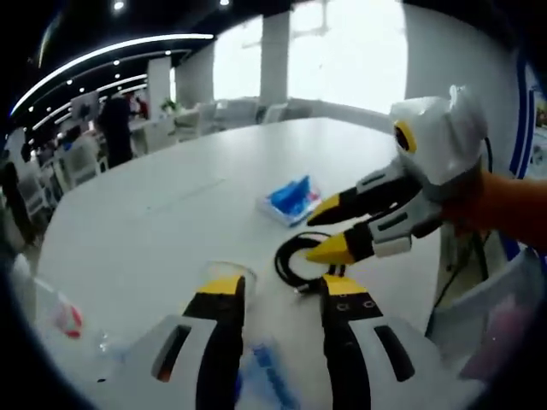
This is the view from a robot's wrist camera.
How wide does the hand have to open to take the blue packet, in centimeters?
It's about 8.6 cm across.
camera to the blue packet distance pls
I need it in centimeters.
Looks like 38.4 cm.
